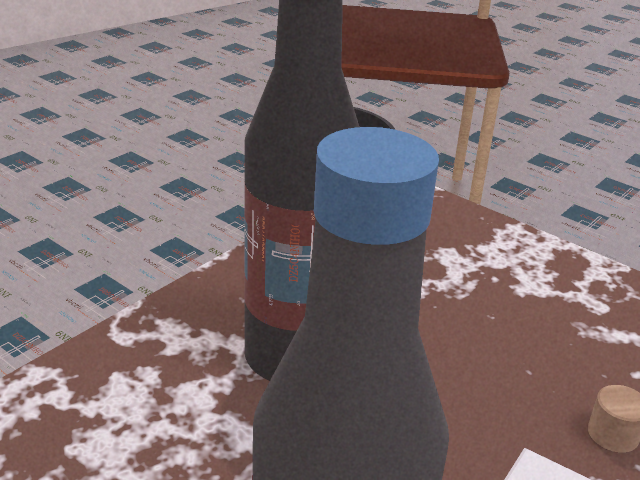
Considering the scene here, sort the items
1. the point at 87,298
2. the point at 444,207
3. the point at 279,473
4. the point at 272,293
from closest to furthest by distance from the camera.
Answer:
the point at 279,473, the point at 272,293, the point at 444,207, the point at 87,298

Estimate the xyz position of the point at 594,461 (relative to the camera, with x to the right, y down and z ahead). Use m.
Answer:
(0.142, 0.115, 0.431)

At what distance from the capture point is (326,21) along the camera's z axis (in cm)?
37.1

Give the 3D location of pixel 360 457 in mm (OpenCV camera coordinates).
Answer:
(11, 59, 226)

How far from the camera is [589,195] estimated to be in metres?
2.289

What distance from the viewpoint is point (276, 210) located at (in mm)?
407

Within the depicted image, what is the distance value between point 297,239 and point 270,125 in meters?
0.059

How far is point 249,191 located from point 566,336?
22.9 centimetres

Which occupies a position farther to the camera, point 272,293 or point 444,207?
point 444,207

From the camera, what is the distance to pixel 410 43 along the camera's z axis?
1.895 metres

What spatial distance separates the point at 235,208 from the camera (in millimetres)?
2136

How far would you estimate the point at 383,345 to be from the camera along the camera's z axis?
0.715ft

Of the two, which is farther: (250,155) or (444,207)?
(444,207)

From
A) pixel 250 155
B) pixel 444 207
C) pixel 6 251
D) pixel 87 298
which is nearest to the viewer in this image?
pixel 250 155

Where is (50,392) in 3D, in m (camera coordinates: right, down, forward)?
(-0.147, 0.083, 0.453)

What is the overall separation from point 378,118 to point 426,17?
1.573 metres

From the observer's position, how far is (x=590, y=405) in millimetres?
466

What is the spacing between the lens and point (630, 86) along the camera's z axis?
2.985m

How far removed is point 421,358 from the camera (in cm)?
23.2

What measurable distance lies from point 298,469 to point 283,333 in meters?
0.216

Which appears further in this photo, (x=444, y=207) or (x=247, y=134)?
(x=444, y=207)

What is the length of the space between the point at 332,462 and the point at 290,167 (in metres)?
0.191
